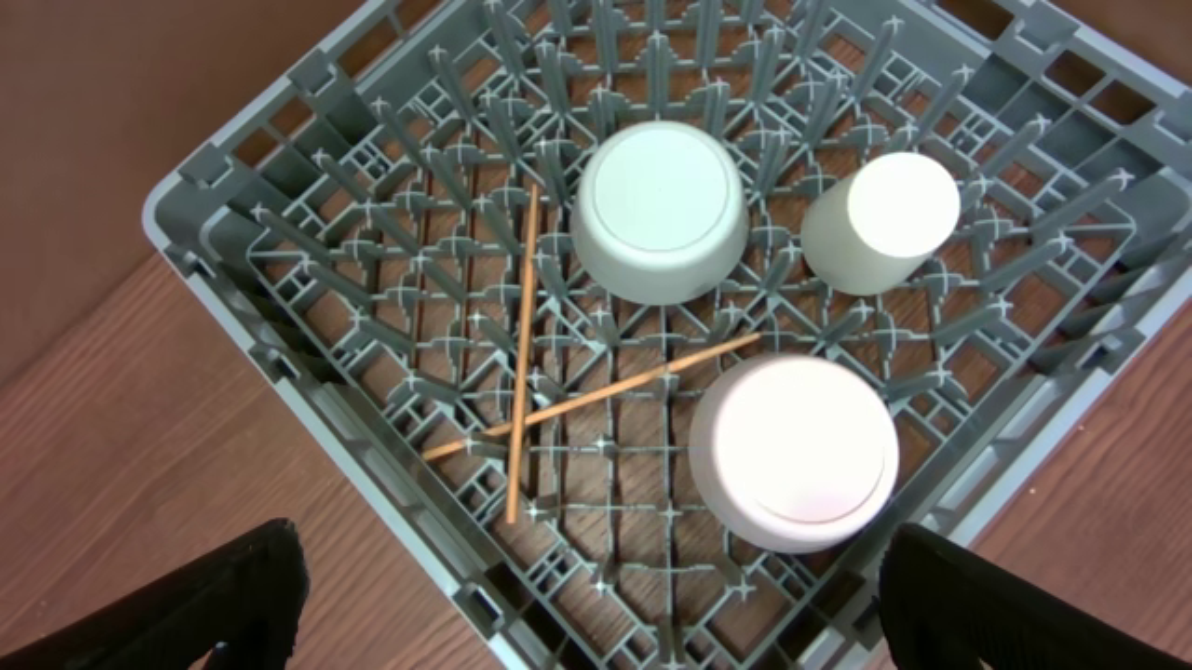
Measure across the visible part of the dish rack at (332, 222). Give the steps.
Physical size ≈ 50.9 cm
Opposite edges: (230, 334), (1153, 334)
Size in the image = 1153 − 230 = 923 px
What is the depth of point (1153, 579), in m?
0.37
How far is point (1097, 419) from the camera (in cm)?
39.3
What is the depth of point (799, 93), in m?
0.45
